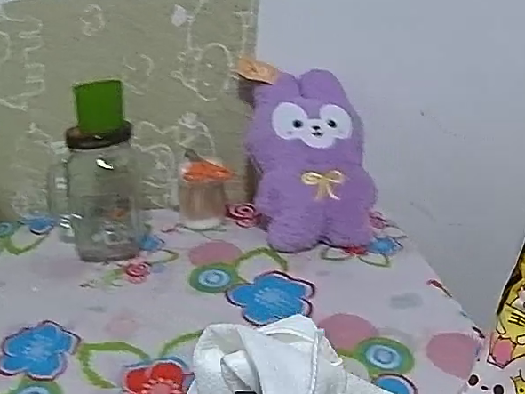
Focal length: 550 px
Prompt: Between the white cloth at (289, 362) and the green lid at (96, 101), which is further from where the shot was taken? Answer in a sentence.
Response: The green lid, it's more distant.

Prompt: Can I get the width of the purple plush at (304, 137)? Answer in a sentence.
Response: I'd estimate 11.6 centimetres.

